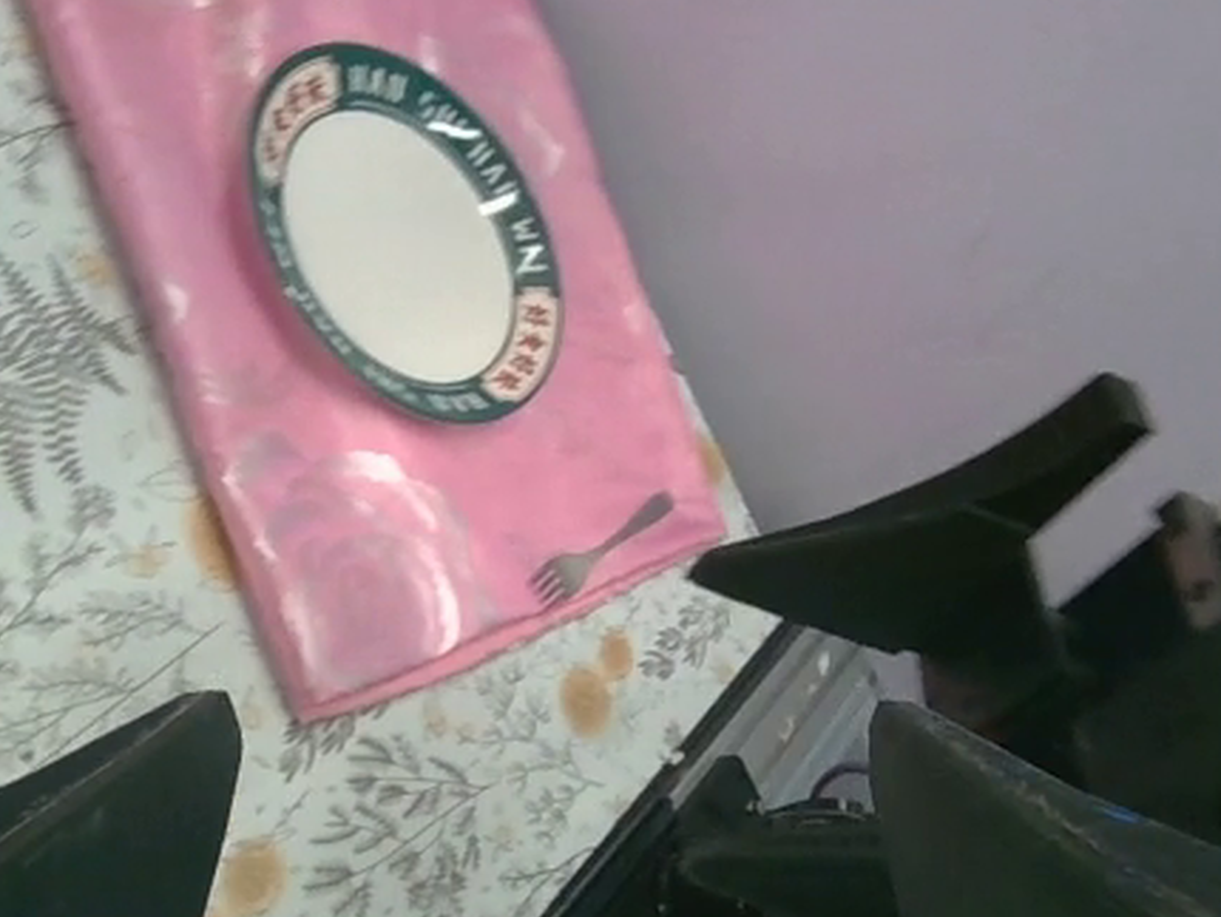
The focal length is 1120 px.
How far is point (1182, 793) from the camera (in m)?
0.22
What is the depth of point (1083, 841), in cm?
9.4
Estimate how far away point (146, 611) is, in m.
0.44
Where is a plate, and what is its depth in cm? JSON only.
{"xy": [401, 222], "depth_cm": 57.2}
